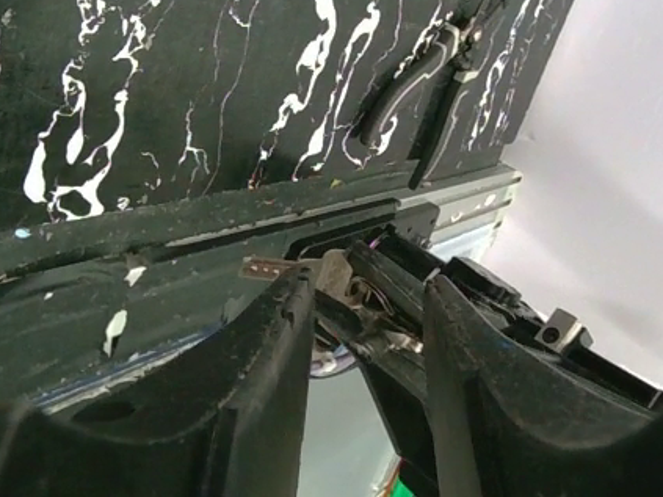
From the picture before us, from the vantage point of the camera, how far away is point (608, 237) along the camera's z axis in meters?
0.69

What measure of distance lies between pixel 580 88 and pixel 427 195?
0.749 ft

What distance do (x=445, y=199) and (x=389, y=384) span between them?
0.43 meters

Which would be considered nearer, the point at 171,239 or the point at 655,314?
the point at 171,239

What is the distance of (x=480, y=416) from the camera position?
7.8 centimetres

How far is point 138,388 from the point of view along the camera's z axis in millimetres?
88

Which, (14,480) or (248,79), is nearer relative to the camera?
(14,480)

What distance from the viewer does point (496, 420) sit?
73mm

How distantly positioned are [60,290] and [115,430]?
0.27 m

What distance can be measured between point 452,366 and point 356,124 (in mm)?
349

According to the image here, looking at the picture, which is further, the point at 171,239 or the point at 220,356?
the point at 171,239

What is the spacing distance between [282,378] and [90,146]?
0.670 feet

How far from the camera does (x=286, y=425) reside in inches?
4.51

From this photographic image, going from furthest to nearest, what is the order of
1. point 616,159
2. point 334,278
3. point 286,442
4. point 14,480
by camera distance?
point 616,159, point 334,278, point 286,442, point 14,480

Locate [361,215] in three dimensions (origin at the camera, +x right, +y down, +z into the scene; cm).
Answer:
(2.3, -2.5, 50.3)

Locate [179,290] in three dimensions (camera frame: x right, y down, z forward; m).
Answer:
(-0.083, 0.023, 0.383)

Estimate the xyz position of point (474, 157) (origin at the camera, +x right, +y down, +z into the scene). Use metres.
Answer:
(0.135, -0.086, 0.628)

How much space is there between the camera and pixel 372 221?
0.52 metres

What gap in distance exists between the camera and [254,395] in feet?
0.28

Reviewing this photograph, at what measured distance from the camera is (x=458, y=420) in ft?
0.30

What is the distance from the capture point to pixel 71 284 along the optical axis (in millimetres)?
319

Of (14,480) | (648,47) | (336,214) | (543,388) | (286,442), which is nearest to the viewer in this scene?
(14,480)

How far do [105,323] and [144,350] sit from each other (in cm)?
4.0
